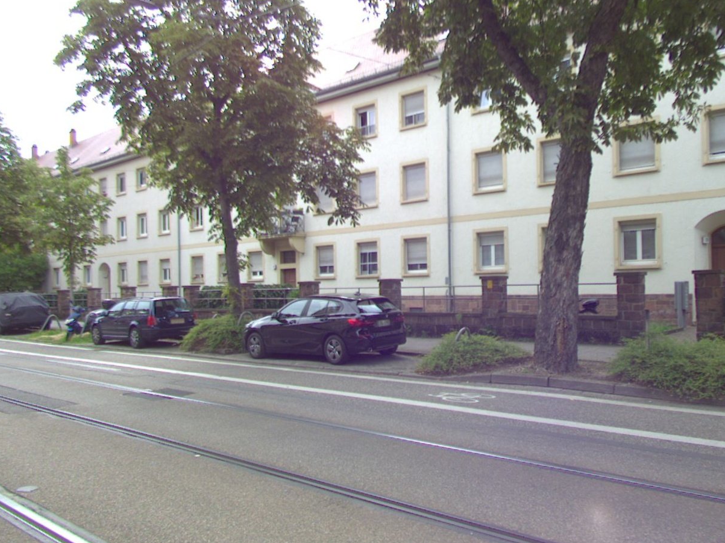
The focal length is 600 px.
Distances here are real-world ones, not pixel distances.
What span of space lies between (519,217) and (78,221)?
16035mm

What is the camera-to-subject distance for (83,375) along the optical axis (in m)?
12.4

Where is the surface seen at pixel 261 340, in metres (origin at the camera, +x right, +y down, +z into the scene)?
(-2.26, 1.53, 13.93)

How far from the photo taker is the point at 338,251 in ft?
91.4

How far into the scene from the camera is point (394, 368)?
12.5 metres

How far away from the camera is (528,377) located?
32.1ft

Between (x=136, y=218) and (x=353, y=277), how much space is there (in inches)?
788

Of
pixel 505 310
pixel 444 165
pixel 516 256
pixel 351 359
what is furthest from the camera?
pixel 444 165

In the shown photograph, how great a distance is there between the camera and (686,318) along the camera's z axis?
56.0 ft

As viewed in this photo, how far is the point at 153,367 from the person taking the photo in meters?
14.2

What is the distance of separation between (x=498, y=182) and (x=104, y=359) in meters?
14.3

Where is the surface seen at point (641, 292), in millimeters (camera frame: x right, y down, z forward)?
(6148, 451, 12753)

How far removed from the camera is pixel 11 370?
13932mm

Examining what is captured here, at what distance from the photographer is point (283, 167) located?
15547 millimetres

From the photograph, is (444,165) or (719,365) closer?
(719,365)

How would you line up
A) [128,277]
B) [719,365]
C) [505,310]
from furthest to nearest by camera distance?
[128,277] → [505,310] → [719,365]

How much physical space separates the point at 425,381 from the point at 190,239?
2846cm

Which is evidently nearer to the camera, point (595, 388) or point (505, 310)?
point (595, 388)

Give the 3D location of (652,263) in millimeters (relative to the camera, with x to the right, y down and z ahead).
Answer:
(9232, -234, 18390)

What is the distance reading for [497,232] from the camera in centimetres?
2204

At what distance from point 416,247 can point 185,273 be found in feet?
57.0

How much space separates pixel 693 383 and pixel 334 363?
6998 millimetres

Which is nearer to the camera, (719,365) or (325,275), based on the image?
(719,365)
